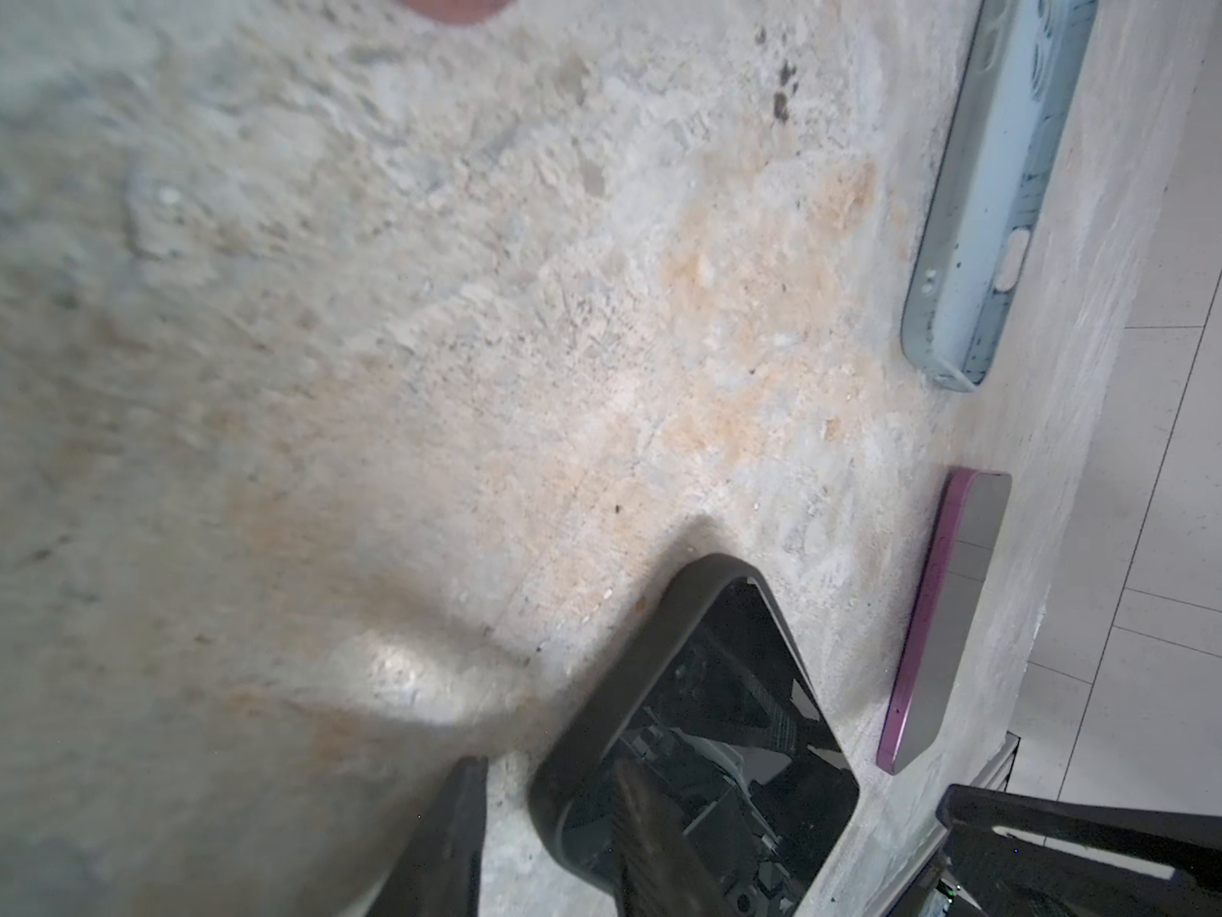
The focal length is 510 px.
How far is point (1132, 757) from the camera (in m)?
0.501
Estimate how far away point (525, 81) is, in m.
0.076
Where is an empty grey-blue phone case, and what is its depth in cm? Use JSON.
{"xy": [993, 199], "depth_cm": 19.6}
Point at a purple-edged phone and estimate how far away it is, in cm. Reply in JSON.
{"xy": [945, 612], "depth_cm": 25.0}
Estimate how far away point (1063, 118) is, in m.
0.199
